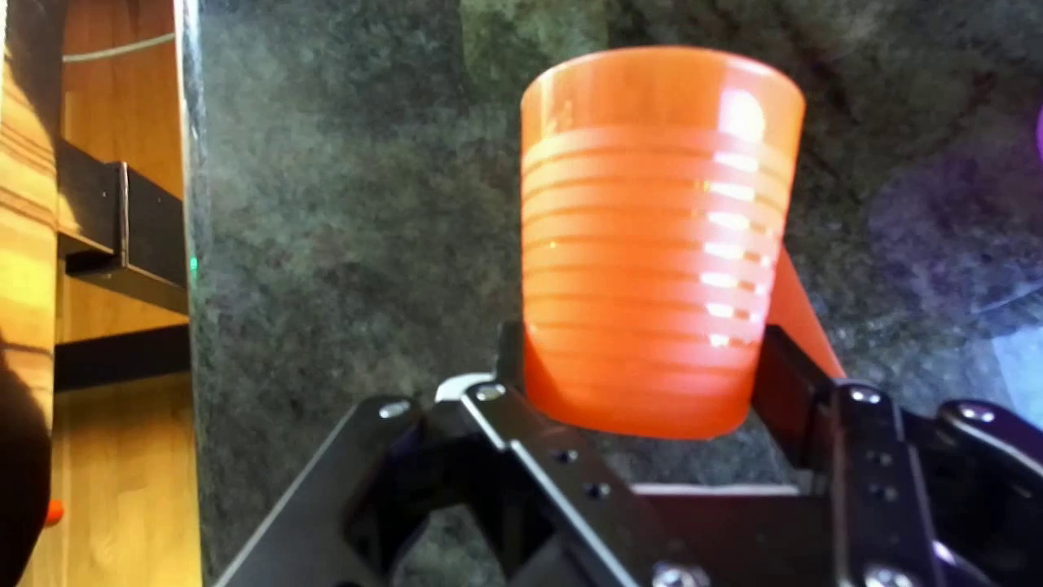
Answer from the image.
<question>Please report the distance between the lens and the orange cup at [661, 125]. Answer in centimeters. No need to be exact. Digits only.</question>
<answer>12</answer>
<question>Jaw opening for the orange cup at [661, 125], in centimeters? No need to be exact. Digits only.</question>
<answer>6</answer>
